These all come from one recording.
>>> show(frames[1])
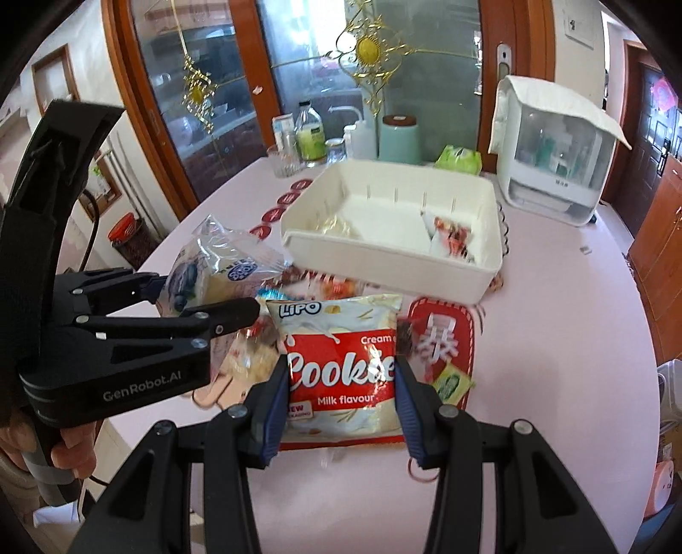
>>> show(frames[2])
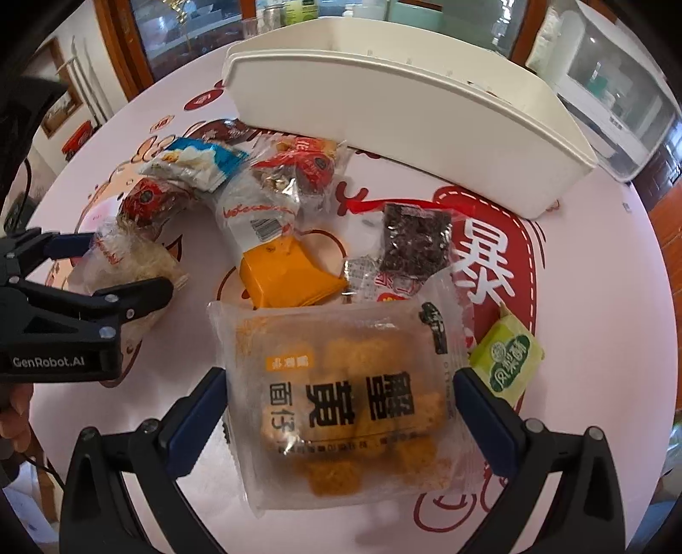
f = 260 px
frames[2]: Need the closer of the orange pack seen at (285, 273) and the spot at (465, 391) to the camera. The spot at (465, 391)
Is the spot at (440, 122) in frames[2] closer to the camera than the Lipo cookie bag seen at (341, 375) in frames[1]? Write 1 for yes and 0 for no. 0
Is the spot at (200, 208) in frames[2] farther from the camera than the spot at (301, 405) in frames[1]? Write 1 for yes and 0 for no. 1
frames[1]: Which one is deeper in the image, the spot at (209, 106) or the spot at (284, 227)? The spot at (209, 106)
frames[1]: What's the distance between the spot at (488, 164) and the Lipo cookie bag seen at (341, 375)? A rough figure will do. 28 inches
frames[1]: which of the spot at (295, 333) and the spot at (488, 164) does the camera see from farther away The spot at (488, 164)
